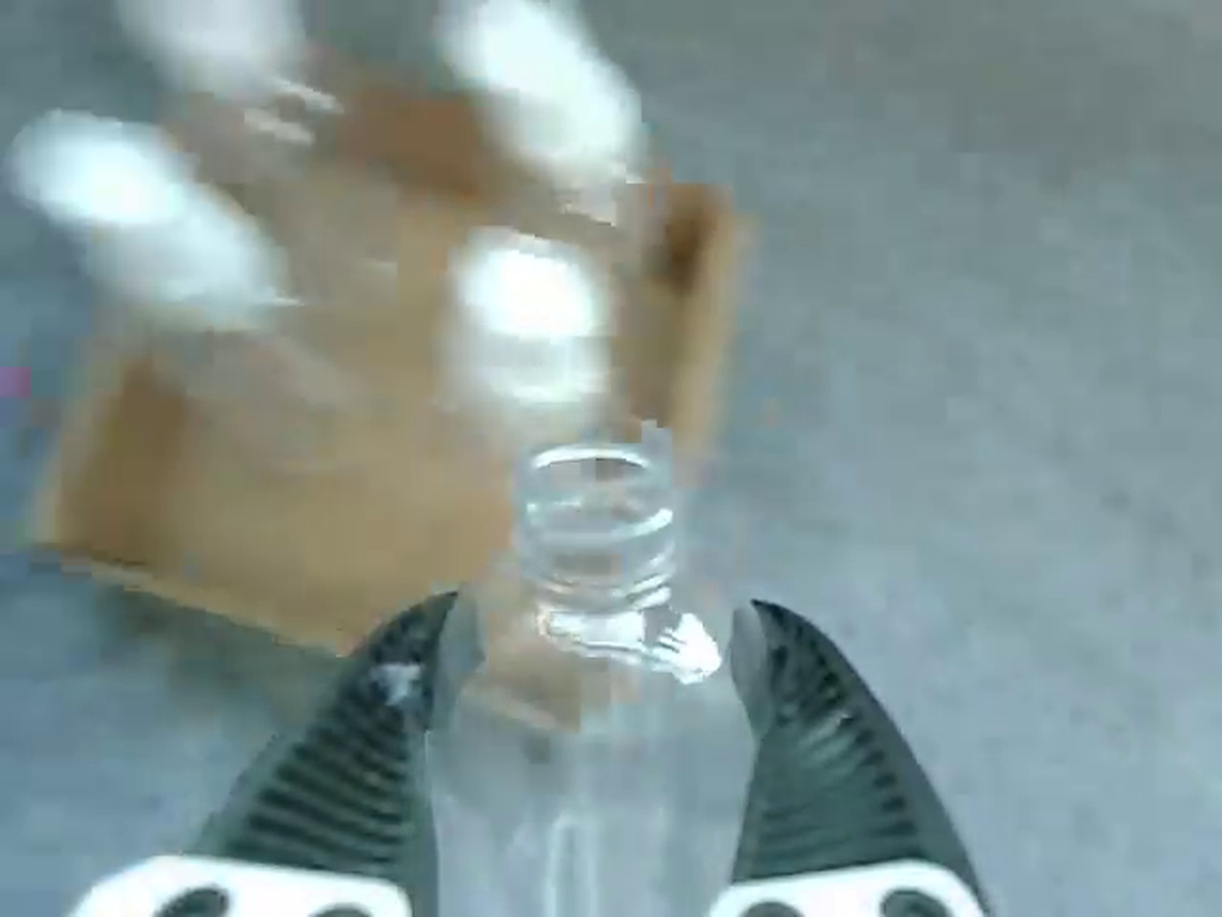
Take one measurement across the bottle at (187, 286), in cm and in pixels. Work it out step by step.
True size ≈ 14.1 cm
Edge pixels: (24, 130), (348, 440)
Size in pixels = √((348 − 24)² + (440 − 130)²) = 448 px
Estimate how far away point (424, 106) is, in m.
0.249
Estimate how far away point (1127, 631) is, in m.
0.287
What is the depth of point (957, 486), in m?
0.290
